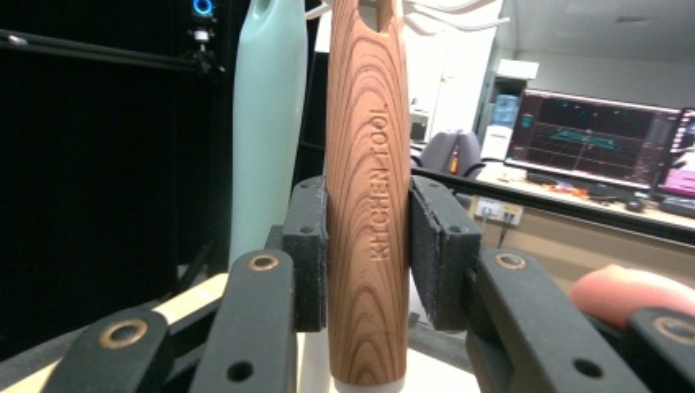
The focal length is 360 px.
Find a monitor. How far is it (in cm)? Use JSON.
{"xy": [585, 138], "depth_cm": 154.1}
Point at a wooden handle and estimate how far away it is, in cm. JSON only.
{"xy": [367, 140], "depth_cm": 9.3}
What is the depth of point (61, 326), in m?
1.12
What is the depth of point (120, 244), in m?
1.21
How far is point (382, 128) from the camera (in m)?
0.09
